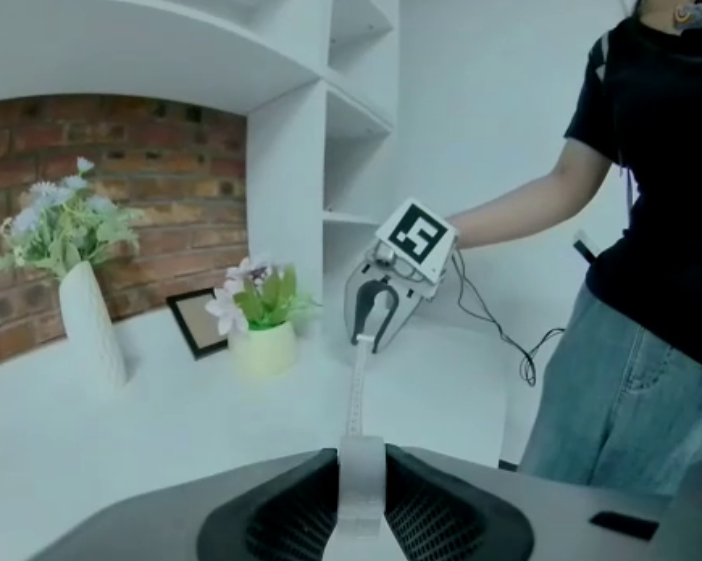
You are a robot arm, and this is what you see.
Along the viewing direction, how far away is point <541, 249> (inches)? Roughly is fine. 27
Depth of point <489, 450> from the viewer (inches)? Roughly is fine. 8
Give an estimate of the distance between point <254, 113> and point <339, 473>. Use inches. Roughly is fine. 26
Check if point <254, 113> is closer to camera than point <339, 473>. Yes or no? no
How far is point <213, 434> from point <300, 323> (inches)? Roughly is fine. 11
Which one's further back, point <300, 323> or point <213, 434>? point <300, 323>
